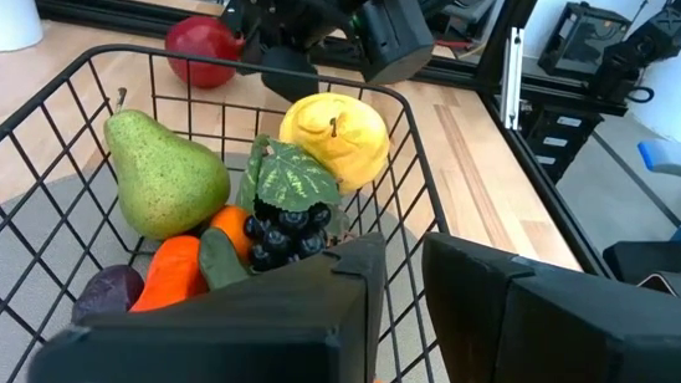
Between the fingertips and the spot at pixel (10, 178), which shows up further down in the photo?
the fingertips

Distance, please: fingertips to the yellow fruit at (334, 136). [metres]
approx. 0.161m

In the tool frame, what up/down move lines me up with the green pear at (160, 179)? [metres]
down by 0.027m

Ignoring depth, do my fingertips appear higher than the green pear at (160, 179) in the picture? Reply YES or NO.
NO

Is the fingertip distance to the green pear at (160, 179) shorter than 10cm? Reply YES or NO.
NO

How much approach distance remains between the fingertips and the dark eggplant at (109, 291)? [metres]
approx. 0.095m

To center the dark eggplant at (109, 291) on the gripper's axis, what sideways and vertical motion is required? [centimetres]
left by 15.8cm; down by 8.0cm

